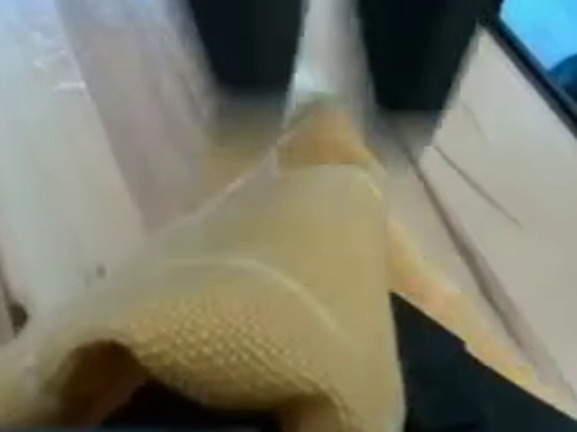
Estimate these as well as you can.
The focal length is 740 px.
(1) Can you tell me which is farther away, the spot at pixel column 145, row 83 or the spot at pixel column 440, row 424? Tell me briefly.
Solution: Looks like the spot at pixel column 145, row 83.
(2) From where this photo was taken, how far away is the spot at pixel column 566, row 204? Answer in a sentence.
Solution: I'd estimate 13.6 inches.
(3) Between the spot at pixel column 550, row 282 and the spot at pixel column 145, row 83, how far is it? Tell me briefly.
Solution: approx 7.3 inches
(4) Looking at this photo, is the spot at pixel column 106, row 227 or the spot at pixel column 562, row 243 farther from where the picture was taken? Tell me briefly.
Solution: the spot at pixel column 562, row 243
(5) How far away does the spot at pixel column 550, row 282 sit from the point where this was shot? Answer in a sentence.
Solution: I'd estimate 12.4 inches.
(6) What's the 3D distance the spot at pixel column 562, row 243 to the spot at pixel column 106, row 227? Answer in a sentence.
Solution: My estimate is 7.6 inches.
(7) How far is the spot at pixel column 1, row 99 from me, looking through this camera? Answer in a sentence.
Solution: Its depth is about 10.9 inches.
